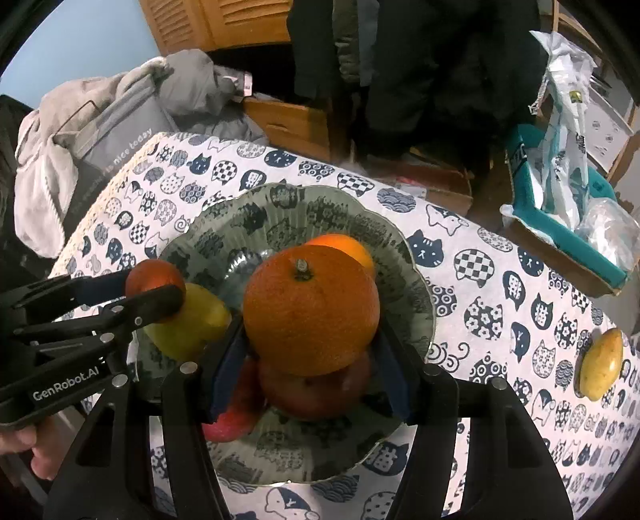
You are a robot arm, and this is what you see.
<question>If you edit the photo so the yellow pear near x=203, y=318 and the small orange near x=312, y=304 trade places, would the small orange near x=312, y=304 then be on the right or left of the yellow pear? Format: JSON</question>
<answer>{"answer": "left"}</answer>
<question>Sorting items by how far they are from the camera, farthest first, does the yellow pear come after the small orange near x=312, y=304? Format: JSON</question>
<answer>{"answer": "no"}</answer>
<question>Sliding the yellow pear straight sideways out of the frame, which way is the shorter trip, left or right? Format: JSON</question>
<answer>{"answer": "left"}</answer>
